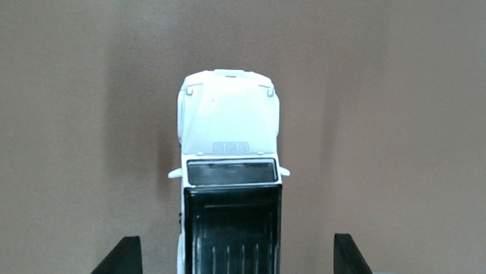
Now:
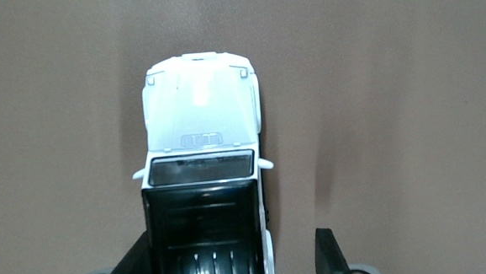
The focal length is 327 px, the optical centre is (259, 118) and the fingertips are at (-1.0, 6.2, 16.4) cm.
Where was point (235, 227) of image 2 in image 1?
[262, 225]
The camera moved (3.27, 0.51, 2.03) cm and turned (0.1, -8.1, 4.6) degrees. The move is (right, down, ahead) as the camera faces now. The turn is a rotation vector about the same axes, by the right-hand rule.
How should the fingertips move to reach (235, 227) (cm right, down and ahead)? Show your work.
Match in image 1: (262, 225)
Lens distortion: small
With the camera's turn undone = (262, 225) rotated by (-0.1, 8.1, -4.6) degrees = (317, 225)
Disparity in x = 317 - 235 = 82 px
Pixels from centre = 317 - 259 = 58 px
Depth = (focal length · move right - pixels from centre · move ahead) / disparity = (327 · 3.27 - 58 · 2.03) / 82 = (1069.29 - 117.74) / 82 = 951.55 / 82 = 11.6 cm
Right of the camera = (x - centre x) · depth / focal length = (235 - 259) · 11.6 / 327 = -0.9 cm
Down from the camera = (y - centre y) · depth / focal length = (227 - 118) · 11.6 / 327 = 3.9 cm
Offset = (right, down, depth) - fingertips = (-0.9, 3.9, 11.6) - (-1.0, 6.2, 16.4) = (0.1, -2.3, -4.8) cm
Between the fingers? no
